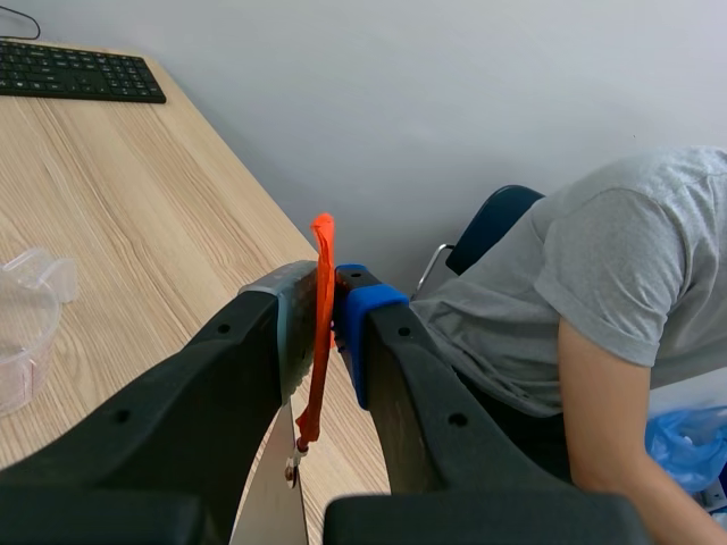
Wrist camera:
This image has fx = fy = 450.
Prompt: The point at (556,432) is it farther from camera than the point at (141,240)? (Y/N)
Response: Y

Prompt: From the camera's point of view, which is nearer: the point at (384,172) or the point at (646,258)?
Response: The point at (646,258), it seems.

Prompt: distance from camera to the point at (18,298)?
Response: That's 34.5 centimetres.

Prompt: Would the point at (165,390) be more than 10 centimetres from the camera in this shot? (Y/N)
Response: N

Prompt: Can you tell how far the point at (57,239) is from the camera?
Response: Estimated at 46.1 centimetres.

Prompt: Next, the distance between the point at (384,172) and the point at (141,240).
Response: They're about 55.1 centimetres apart.

